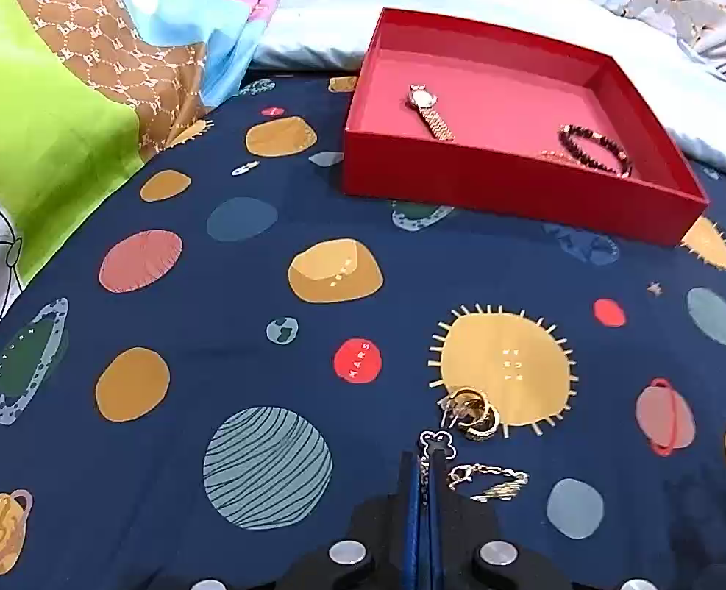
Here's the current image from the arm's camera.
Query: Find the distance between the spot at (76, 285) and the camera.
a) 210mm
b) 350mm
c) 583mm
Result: a
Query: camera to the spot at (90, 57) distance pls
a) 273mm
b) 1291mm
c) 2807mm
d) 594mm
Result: a
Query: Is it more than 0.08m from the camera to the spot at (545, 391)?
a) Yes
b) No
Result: a
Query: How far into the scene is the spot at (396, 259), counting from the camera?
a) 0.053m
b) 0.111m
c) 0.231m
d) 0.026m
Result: c
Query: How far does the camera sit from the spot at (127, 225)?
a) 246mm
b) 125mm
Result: a
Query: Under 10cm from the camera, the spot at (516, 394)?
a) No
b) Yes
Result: a
